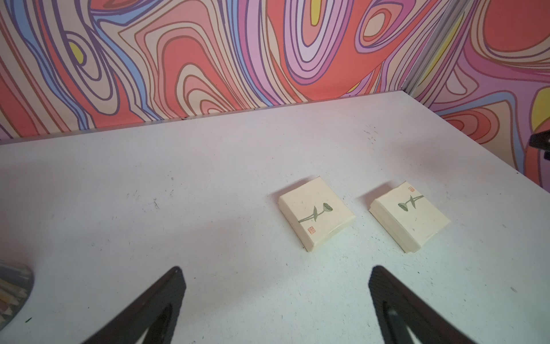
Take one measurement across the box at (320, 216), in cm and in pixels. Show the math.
Real span ≈ 8.7 cm
Endpoints: (300, 186), (332, 235)
Span in the image = √((332 − 300)² + (235 − 186)²) = 59 px
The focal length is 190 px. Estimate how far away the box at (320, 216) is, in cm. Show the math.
Distance from the camera = focal length × real span ÷ span in the image = 190 × 8.7 ÷ 59 = 28.0 cm
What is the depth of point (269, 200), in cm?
34.3
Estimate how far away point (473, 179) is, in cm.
43.8
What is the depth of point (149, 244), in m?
0.274
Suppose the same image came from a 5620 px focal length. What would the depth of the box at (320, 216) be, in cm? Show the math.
Distance from the camera = focal length × real span ÷ span in the image = 5620 × 8.7 ÷ 59 = 828.7 cm
